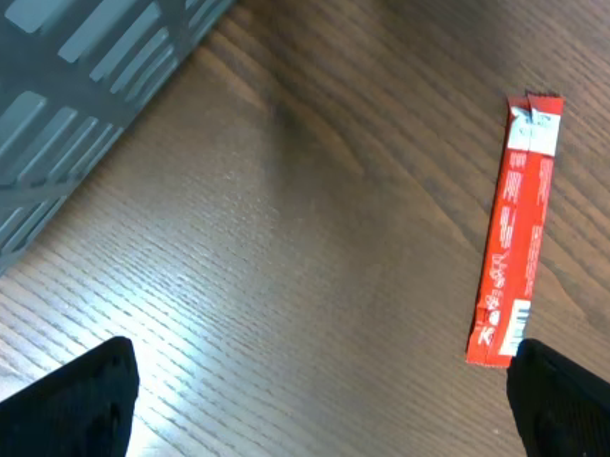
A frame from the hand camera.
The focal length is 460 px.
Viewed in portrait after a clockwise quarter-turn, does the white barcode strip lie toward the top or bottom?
bottom
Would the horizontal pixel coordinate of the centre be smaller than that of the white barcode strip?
yes
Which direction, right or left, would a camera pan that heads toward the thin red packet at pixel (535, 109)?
right
